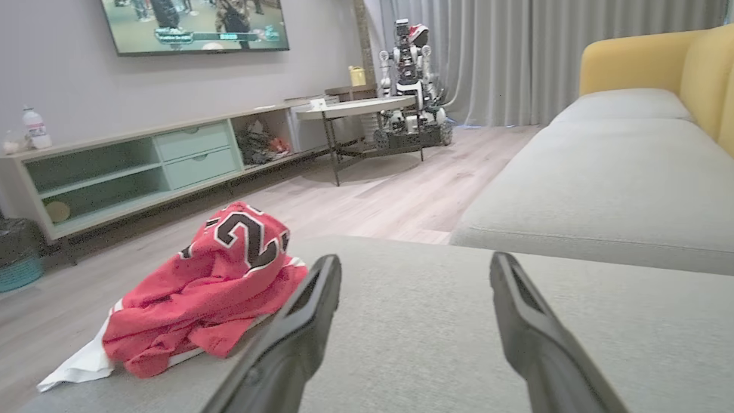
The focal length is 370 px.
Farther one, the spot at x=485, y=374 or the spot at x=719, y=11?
spot at x=719, y=11
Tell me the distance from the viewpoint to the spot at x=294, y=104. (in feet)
8.9
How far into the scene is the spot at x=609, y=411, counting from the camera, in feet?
0.2
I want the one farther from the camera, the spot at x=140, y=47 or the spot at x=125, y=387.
spot at x=140, y=47
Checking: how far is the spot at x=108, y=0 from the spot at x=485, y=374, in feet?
8.4
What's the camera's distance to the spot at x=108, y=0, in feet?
6.8
